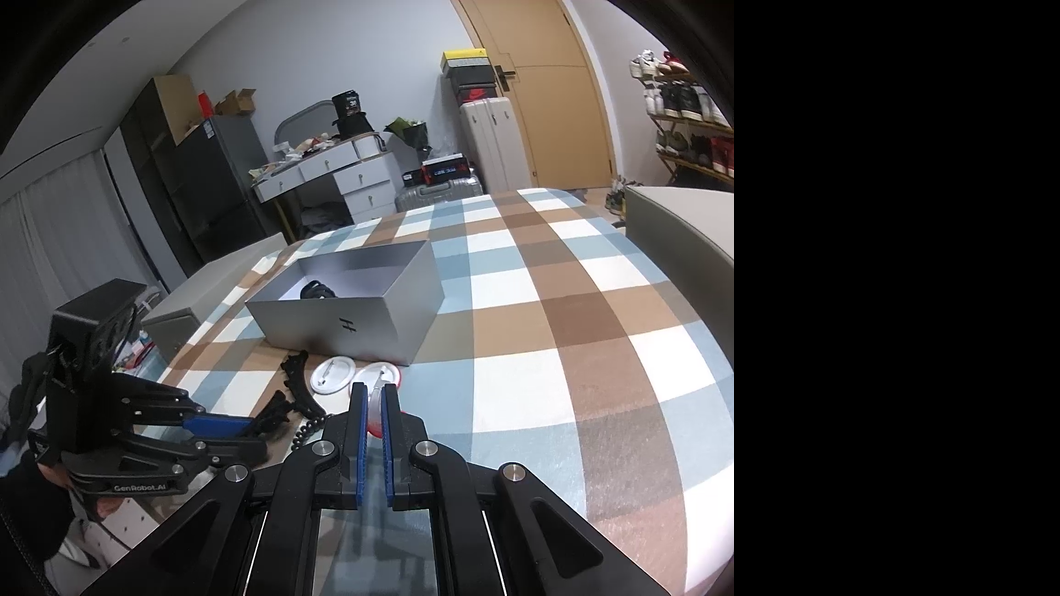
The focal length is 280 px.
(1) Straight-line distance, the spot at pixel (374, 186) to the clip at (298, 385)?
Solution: 5.4 feet
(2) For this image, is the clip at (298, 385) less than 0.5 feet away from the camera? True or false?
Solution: false
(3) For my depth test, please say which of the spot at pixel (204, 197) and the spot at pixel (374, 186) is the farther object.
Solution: the spot at pixel (204, 197)
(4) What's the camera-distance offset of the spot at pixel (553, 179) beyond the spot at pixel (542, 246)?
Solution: 4.4 feet
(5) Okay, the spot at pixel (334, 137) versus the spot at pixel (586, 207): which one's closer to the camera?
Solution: the spot at pixel (586, 207)
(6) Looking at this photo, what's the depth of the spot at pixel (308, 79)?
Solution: 5.1 feet
